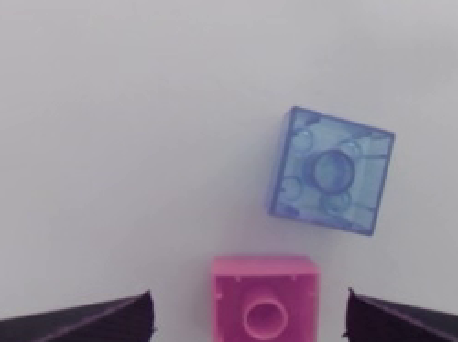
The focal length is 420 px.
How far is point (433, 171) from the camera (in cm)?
14.0
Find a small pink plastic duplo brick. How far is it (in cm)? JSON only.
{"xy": [266, 309], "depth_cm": 11.0}
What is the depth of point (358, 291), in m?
0.142
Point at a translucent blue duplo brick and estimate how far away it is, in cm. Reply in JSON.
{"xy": [332, 172], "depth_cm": 11.6}
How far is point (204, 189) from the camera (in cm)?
13.6
